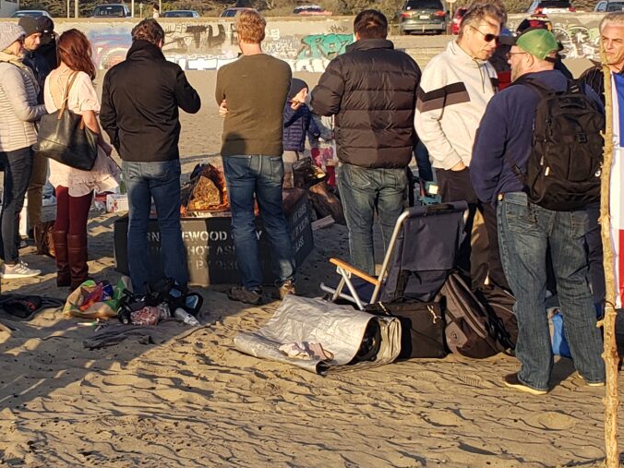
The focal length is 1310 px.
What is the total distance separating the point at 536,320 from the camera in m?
6.61

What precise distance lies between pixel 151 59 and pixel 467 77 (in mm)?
1910

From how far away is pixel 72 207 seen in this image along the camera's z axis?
27.9 feet

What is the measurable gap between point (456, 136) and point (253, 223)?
1.70 m

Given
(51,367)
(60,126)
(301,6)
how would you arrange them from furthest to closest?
1. (301,6)
2. (60,126)
3. (51,367)

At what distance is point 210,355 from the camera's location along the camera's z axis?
289 inches

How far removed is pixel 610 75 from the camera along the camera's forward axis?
17.2 ft

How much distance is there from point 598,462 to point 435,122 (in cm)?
248

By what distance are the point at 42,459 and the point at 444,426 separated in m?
1.87

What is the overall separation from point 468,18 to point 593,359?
2.07m

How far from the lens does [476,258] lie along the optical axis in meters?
7.52

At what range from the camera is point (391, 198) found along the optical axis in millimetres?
8002

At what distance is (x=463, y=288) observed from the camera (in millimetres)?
7361

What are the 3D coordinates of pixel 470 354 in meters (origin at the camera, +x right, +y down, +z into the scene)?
(0.86, 0.66, 7.31)

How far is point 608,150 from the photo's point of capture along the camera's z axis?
17.3ft

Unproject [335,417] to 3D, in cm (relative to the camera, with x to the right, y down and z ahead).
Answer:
(11, 87, 628)

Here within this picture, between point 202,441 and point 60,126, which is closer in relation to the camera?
point 202,441

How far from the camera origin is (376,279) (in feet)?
25.1

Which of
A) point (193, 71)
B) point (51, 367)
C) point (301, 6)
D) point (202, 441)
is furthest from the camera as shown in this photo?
point (301, 6)

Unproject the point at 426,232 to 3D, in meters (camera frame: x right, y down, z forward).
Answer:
(0.64, -0.01, 7.51)

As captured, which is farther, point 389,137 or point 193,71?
point 193,71

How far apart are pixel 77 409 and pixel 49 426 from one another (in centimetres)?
30

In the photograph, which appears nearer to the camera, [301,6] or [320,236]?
[320,236]
